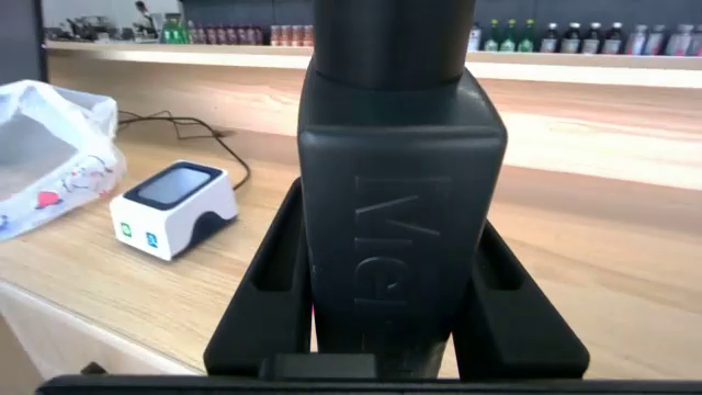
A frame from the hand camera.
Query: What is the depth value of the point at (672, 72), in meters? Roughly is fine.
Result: 0.37 m
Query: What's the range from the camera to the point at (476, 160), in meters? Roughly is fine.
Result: 0.06 m
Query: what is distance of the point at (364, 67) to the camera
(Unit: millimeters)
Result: 62 mm
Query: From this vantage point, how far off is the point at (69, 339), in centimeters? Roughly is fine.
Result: 38 cm
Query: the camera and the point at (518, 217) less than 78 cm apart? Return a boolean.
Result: true
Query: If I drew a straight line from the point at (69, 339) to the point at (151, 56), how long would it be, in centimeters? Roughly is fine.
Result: 51 cm
